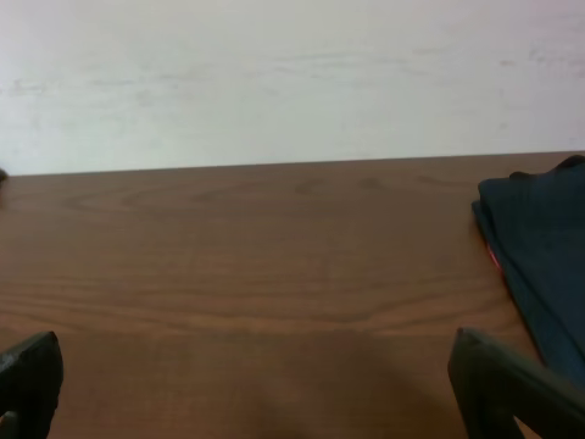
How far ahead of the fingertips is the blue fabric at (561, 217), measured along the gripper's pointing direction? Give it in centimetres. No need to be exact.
about 28 centimeters
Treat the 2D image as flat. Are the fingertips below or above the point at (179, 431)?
above
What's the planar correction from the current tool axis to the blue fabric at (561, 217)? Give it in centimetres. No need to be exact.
right 30 centimeters / down 9 centimeters
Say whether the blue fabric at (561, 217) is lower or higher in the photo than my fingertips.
higher
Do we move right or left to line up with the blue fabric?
right
